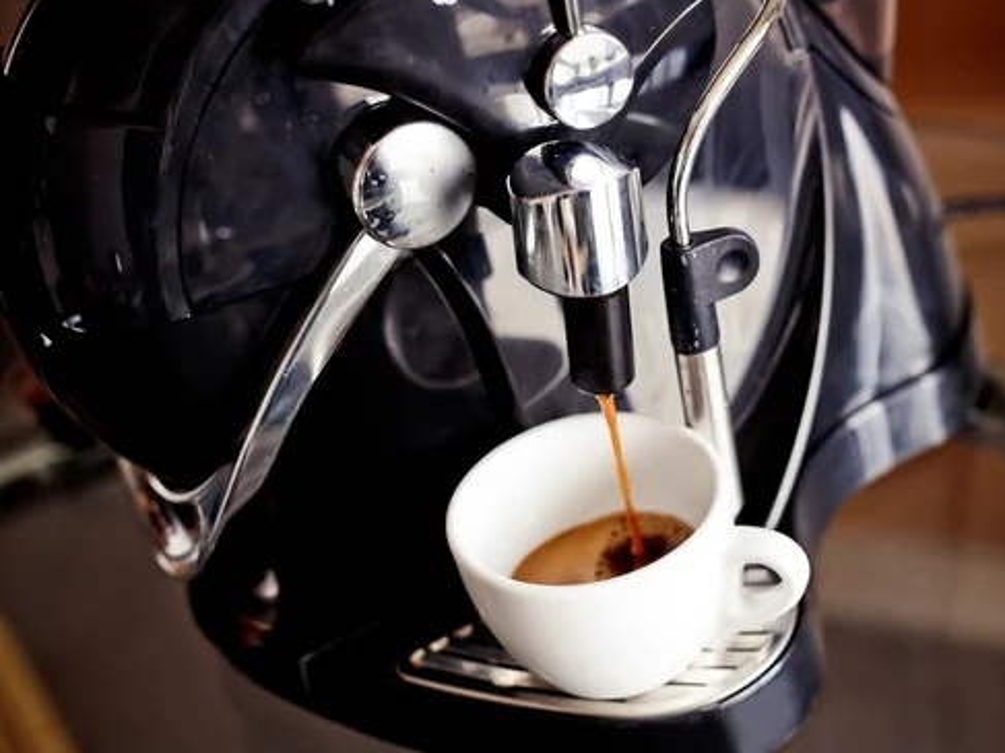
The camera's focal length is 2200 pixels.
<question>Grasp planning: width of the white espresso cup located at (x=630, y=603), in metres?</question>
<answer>0.07 metres</answer>
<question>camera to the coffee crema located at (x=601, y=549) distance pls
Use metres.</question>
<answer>0.55 metres</answer>
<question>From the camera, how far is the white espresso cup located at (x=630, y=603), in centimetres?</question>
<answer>50 centimetres</answer>
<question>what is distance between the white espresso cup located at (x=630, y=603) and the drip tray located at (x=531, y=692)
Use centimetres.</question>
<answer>6 centimetres</answer>
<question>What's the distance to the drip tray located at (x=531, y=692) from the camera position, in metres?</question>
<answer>0.55 metres</answer>
